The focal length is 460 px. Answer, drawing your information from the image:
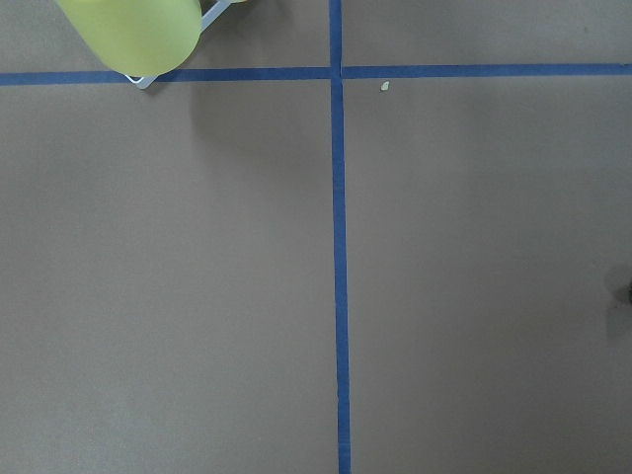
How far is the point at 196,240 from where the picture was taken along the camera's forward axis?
369 millimetres

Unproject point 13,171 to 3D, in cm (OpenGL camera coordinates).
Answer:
(-24.3, 5.5, -36.8)

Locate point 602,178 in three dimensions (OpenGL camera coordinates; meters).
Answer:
(0.233, 0.050, -0.373)

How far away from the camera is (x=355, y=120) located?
37.1 cm

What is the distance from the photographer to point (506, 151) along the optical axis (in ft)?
1.221

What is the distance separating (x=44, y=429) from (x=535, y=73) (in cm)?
49.0

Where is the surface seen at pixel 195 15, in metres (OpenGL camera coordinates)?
(-0.075, 0.139, -0.283)

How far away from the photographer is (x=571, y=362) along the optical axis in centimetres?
37.2

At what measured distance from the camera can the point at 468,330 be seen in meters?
0.372

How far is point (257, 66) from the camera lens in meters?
0.370

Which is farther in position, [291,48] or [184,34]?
[291,48]

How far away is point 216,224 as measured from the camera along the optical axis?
370 mm

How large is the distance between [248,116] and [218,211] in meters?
0.081

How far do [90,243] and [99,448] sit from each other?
6.51 inches

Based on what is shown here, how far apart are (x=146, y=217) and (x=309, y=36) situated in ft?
0.645

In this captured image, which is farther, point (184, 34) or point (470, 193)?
point (470, 193)

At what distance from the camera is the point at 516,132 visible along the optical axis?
37.2 centimetres

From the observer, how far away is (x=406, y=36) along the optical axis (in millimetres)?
372

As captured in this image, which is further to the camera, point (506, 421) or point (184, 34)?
point (506, 421)

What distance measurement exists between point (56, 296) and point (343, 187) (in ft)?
0.808

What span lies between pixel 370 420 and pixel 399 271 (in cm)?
12.3
